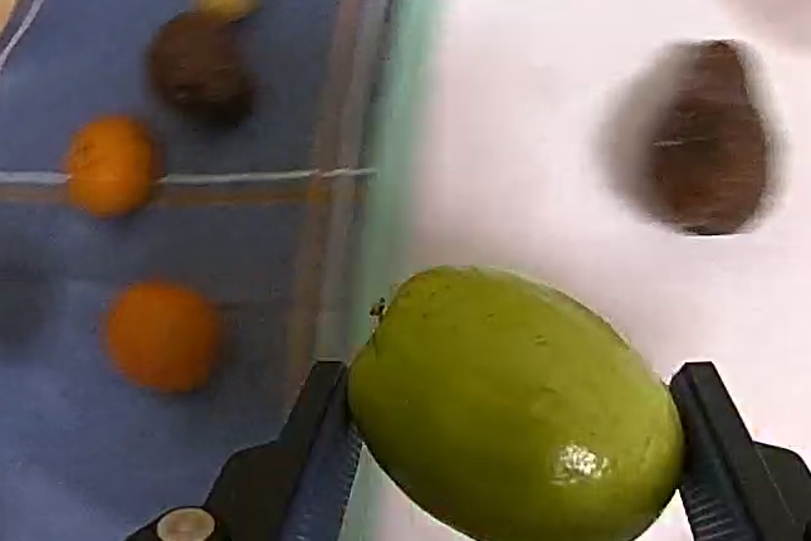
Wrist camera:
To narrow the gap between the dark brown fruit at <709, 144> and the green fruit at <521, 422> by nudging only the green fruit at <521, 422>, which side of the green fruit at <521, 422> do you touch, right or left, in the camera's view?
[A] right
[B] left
[B]
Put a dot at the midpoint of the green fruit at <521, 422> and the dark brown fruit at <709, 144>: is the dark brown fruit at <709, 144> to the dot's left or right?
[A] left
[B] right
[B]
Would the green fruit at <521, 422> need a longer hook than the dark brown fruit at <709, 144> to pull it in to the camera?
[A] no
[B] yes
[A]
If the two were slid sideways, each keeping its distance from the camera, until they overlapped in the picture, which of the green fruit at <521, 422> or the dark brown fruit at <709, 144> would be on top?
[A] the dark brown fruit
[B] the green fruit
[B]
